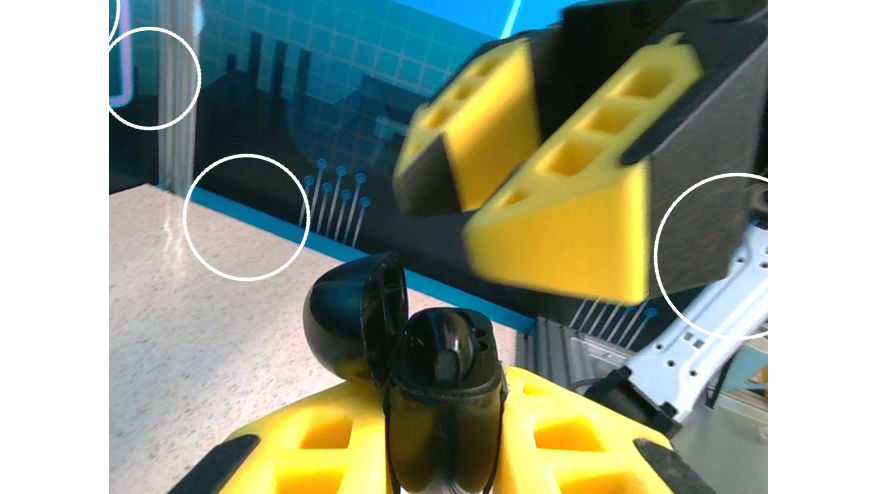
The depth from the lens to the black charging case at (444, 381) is 7 cm.
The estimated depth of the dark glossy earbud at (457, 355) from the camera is 7 cm.
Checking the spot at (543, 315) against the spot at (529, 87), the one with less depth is the spot at (529, 87).
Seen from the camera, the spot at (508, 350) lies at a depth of 62 cm.
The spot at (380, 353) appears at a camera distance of 7 cm.
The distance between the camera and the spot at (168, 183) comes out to 75 cm.
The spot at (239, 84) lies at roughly 68 cm from the camera.
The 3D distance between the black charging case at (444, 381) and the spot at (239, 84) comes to 76 cm.
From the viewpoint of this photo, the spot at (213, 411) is 39 cm away.
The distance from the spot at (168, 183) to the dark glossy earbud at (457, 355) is 86 cm.
